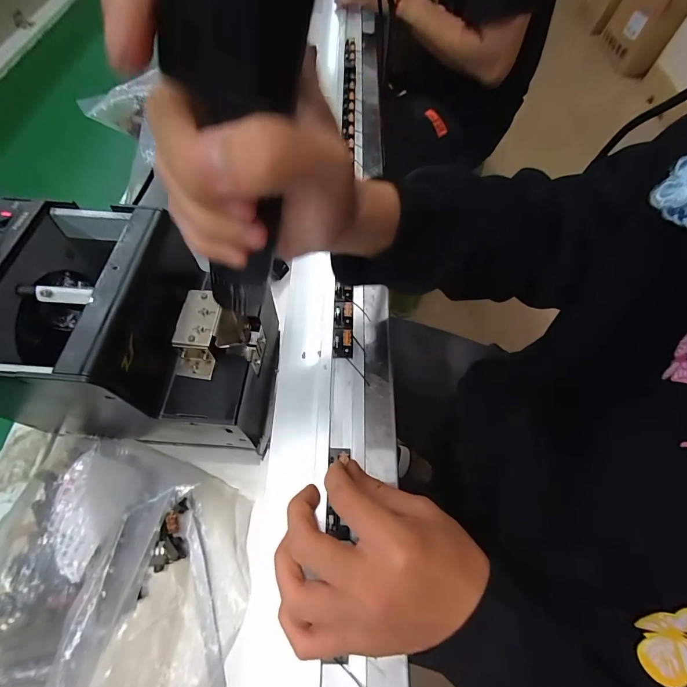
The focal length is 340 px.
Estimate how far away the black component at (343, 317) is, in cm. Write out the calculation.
Endpoints: (343, 301), (343, 329)
Real span ≈ 2.6 cm
Span in the image = 329 − 301 = 28 px
Distance = focal length × real span / span in the image = 340 × 2.6 / 28 = 31.6 cm
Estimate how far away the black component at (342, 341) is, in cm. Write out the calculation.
Endpoints: (343, 328), (343, 358)
Real span ≈ 2.7 cm
Span in the image = 358 − 328 = 30 px
Distance = focal length × real span / span in the image = 340 × 2.7 / 30 = 30.6 cm
